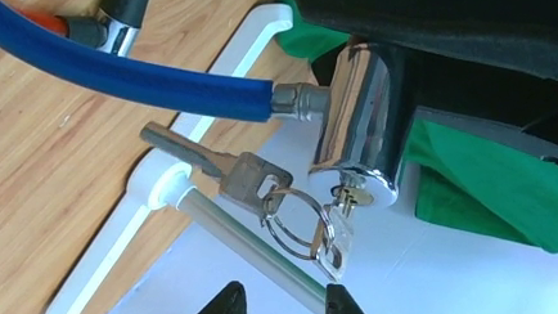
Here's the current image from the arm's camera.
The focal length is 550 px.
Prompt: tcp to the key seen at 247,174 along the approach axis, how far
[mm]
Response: Estimated 22mm.

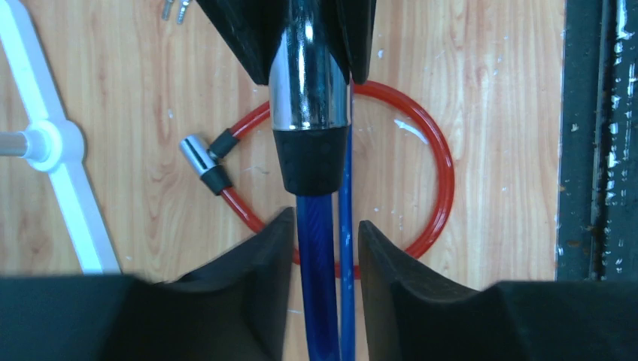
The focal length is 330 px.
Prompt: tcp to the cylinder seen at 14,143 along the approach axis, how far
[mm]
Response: Estimated 144mm.

